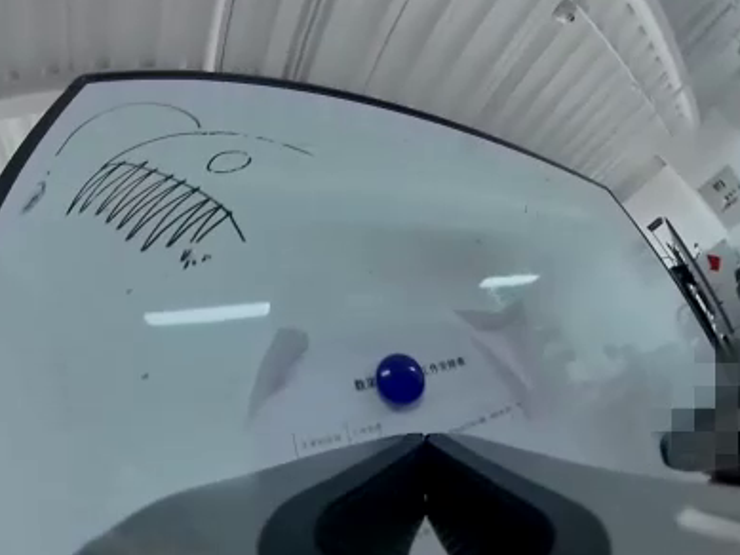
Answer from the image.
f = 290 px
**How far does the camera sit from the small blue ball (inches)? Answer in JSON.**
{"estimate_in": 6.0}

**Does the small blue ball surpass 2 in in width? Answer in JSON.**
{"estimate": false}

